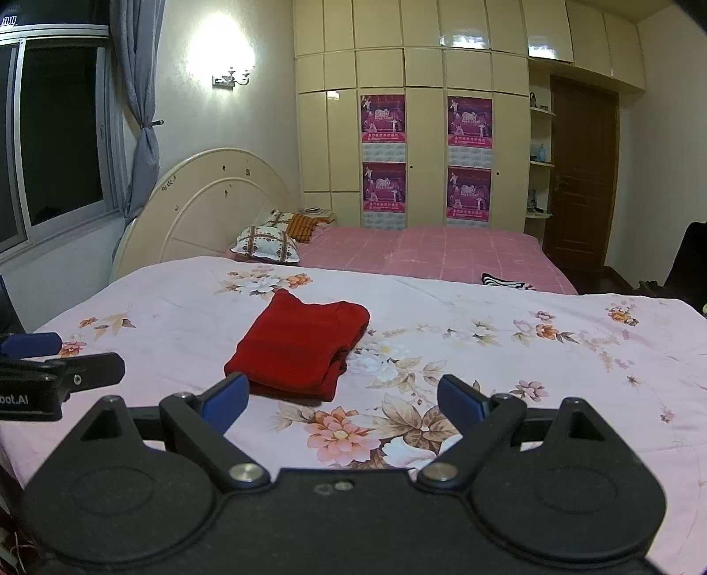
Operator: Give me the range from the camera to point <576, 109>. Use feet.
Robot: Around 7.4 feet.
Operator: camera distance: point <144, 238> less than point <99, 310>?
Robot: No.
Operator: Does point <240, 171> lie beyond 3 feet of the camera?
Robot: Yes.
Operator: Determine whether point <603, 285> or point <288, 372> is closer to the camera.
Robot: Point <288, 372>.
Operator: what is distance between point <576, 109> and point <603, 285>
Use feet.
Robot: Around 5.9 feet.
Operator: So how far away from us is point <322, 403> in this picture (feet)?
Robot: Around 1.5 feet.
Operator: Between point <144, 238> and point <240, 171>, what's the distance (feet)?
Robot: Around 3.0 feet.
